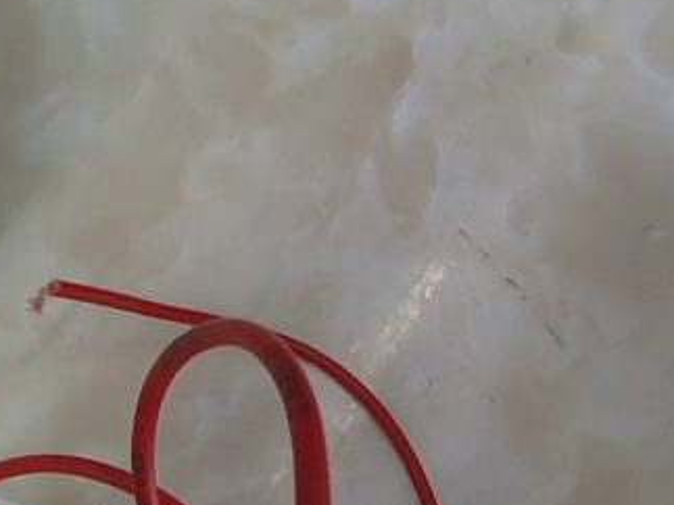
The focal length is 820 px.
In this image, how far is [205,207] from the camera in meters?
0.19

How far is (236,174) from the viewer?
0.20 m

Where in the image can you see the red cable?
(309, 470)

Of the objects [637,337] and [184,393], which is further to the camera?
[637,337]

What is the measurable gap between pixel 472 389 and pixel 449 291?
0.078 ft

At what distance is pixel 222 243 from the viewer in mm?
189

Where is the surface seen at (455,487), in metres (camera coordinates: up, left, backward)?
(-0.052, -0.027, -0.179)

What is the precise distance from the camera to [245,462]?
174mm

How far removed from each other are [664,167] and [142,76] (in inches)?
5.26

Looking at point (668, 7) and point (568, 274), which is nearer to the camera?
point (568, 274)

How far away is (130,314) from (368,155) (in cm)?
6.8

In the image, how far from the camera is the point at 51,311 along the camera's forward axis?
0.584 ft

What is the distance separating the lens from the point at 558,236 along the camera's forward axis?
202mm

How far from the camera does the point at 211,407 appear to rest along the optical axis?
0.580 feet

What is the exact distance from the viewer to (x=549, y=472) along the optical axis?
18.3 cm

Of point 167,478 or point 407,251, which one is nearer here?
point 167,478

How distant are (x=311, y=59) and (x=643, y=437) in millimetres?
122

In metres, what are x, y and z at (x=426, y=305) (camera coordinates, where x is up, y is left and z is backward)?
(-0.013, -0.021, -0.192)
